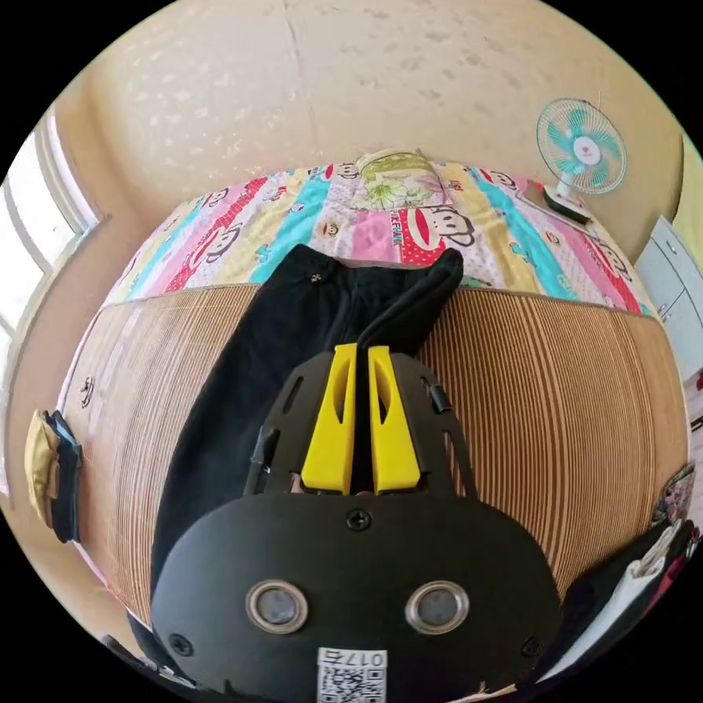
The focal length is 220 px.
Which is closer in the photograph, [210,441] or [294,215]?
[210,441]

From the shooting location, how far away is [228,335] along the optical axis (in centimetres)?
37.4

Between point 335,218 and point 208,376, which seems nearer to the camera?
point 208,376

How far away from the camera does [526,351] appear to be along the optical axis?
28.6cm

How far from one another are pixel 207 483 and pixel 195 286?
18.19 inches

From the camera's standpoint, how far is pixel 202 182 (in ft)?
2.778

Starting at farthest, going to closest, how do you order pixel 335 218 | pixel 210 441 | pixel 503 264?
pixel 335 218 > pixel 503 264 > pixel 210 441

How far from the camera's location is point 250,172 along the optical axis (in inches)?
32.39

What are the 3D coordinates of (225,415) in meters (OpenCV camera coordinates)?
(-0.188, 0.094, 0.290)

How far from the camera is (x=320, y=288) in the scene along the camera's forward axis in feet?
1.198

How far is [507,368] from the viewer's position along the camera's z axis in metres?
0.279

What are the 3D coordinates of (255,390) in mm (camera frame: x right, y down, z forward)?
(-139, 56, 300)

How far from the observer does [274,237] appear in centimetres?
52.3

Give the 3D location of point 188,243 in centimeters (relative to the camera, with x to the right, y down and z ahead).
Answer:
(-60.7, -39.6, 62.9)

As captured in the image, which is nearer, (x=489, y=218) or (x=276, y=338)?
(x=276, y=338)

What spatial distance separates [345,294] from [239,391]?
22.3 centimetres

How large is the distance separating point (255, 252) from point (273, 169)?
0.711m

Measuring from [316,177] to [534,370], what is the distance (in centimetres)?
94.2

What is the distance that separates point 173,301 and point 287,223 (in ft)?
1.240

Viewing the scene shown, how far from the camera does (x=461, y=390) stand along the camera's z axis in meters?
0.276

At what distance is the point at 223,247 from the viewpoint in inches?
21.41

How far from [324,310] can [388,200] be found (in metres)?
0.435

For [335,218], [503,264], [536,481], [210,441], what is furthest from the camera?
[335,218]
